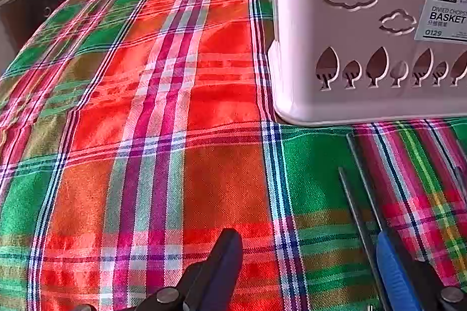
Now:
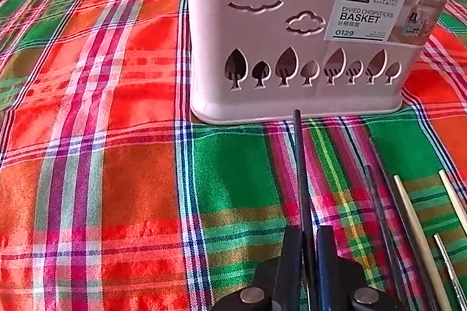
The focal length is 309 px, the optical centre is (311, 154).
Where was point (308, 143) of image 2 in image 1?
[399, 144]
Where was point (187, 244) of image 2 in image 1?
[280, 247]
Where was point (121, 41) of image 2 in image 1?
[192, 45]
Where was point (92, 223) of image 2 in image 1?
[172, 226]
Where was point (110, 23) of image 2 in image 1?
[177, 28]
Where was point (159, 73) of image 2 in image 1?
[238, 76]
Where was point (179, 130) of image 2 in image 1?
[267, 131]
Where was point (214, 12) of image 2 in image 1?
[309, 9]
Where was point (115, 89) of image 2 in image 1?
[191, 90]
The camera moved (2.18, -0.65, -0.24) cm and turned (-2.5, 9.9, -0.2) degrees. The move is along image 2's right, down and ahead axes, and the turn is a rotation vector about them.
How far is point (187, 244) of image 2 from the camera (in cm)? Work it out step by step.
In image 1: (280, 247)
Lens distortion: too large to triangulate
Depth ≈ 13.1 cm
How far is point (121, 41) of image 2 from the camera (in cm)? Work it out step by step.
In image 1: (192, 45)
Lens distortion: too large to triangulate
Depth ≈ 20.4 cm
